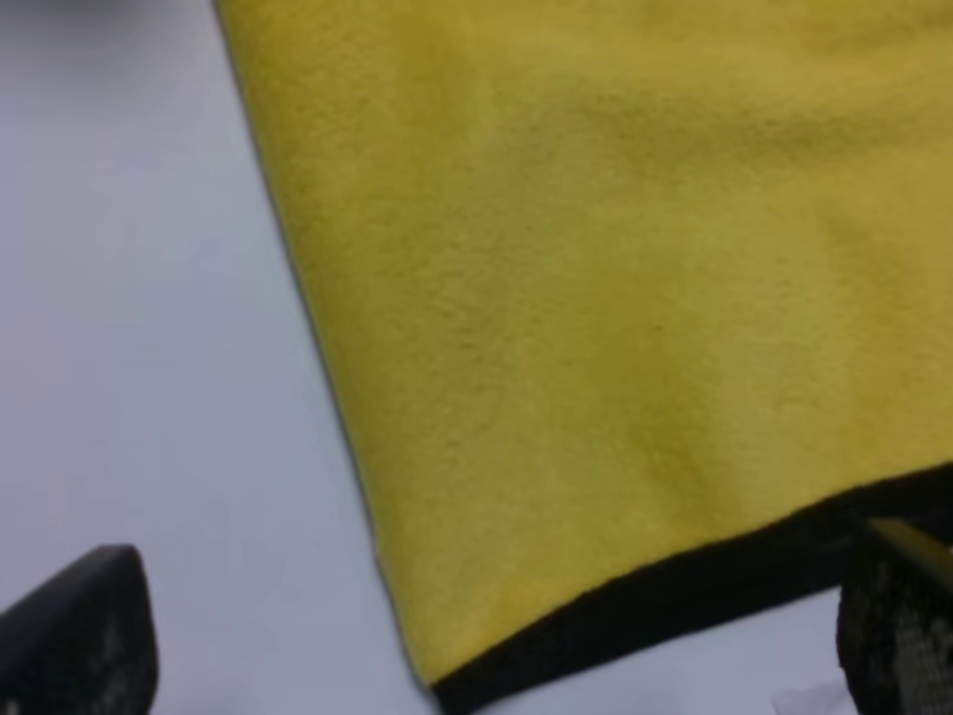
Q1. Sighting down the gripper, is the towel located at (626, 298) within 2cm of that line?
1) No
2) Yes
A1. 1

